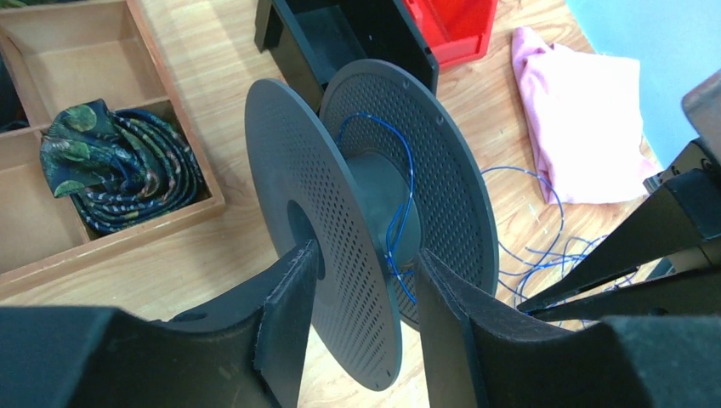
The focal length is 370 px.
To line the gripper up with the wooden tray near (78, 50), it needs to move 24 centimetres to the left.
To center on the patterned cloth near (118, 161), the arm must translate left.
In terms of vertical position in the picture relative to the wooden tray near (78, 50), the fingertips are further down.
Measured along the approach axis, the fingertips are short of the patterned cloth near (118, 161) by 9 centimetres.
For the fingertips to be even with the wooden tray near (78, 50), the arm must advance 20 centimetres.
